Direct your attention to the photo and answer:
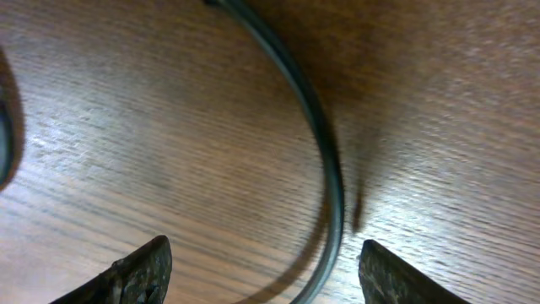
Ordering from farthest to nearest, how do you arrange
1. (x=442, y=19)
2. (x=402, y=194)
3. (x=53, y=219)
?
(x=53, y=219), (x=402, y=194), (x=442, y=19)

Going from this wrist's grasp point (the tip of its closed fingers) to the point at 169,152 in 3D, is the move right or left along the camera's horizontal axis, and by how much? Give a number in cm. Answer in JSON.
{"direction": "left", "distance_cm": 3.7}

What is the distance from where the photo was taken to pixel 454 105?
0.079m

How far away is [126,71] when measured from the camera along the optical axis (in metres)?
0.091

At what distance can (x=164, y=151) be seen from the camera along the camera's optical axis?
0.102 meters

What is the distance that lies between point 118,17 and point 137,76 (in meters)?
0.018

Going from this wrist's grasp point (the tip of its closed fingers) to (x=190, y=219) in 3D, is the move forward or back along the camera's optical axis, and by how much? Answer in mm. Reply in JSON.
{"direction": "forward", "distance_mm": 20}

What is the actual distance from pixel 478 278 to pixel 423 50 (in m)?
0.090

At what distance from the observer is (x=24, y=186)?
0.402ft

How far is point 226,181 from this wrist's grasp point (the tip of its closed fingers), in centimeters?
2.9

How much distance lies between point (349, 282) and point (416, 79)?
0.085 meters

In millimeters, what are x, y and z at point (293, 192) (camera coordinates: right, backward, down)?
(9, -101, 15)

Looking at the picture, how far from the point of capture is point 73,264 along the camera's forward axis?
14.3 cm

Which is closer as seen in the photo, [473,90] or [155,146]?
[473,90]

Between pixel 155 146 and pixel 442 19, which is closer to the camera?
pixel 442 19

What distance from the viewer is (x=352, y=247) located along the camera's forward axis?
107mm

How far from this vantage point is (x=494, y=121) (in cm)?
7.9

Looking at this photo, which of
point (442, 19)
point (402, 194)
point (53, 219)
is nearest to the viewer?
point (442, 19)

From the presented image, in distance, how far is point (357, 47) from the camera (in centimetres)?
7.6

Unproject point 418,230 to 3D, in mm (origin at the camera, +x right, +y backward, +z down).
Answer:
(55, -99, 29)

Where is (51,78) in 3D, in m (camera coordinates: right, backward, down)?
(-0.077, -0.097, -0.026)

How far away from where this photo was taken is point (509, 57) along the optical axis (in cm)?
7.1

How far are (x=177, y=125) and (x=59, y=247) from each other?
0.338 feet

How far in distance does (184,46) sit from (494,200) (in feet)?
0.366

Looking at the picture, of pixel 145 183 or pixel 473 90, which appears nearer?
pixel 473 90

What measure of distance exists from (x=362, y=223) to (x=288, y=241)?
0.030 metres

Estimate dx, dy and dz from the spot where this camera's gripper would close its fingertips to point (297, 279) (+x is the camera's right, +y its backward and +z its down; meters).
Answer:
(0.013, -0.025, 0.021)
